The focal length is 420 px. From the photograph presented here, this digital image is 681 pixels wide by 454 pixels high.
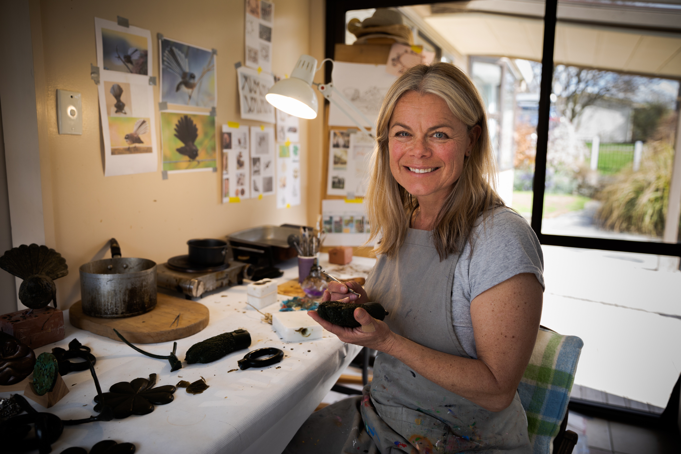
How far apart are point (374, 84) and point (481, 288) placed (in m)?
1.91

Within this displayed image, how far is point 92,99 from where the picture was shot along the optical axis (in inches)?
60.9

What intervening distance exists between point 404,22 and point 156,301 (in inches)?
98.2

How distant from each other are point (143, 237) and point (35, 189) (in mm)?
486

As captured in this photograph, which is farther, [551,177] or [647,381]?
[551,177]

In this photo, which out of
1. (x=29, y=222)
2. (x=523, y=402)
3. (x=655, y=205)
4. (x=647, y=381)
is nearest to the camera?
(x=523, y=402)

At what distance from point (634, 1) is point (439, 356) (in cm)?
391

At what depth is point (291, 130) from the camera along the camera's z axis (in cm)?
285

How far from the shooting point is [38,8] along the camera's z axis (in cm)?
135

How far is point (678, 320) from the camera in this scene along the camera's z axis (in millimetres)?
2404

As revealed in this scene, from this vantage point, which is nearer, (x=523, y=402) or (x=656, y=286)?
(x=523, y=402)

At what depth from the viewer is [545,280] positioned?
95.7 inches

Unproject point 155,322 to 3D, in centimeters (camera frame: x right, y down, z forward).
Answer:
(-61, 31, 137)

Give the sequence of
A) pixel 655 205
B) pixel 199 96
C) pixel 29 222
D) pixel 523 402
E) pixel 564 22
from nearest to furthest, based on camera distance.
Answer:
pixel 523 402 → pixel 29 222 → pixel 199 96 → pixel 564 22 → pixel 655 205

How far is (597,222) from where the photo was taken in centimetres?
565

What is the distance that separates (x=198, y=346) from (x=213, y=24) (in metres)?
1.64

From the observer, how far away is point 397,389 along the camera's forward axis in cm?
115

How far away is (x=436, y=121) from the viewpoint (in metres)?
1.14

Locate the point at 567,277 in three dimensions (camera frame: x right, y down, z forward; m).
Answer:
(1.50, 0.34, 2.77)

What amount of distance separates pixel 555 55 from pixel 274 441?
2.60 meters

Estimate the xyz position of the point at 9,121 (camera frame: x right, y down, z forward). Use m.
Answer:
(-1.09, -0.35, 1.38)

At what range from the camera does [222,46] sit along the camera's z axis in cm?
216

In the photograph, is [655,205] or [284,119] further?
[655,205]
